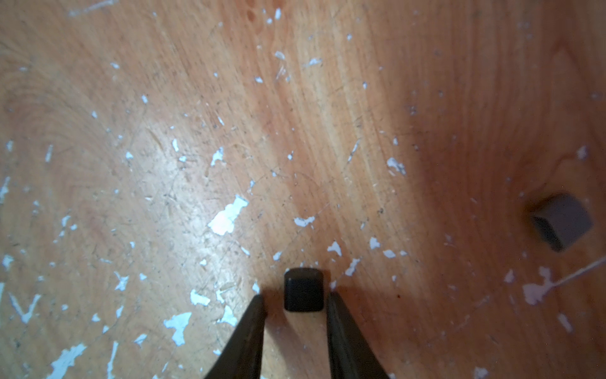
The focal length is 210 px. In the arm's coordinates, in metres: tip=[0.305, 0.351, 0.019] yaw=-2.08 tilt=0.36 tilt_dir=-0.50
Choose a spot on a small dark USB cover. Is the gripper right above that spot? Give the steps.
Small dark USB cover: at (303, 289)
Where the gripper would land: (298, 306)
Error right in the image ≈ 0.002 m
Error up in the image ≈ 0.008 m
Image right, in the arm's axes = (cos(yaw), sin(yaw)) = (cos(-2.08), sin(-2.08)) = (-0.487, -0.873)
Image up, in the arm's axes = (-sin(yaw), cos(yaw)) = (0.873, -0.487)
Move = error right * image right + error up * image up = 0.002 * (-0.487, -0.873) + 0.008 * (0.873, -0.487) = (0.006, -0.006) m
New position = tip + move = (0.305, 0.351) + (0.006, -0.006) = (0.311, 0.345) m
Length of the move = sqrt(0.006^2 + (-0.006)^2) = 0.008 m
Lined up (within 0.02 m)? 0.008 < 0.02, so yes
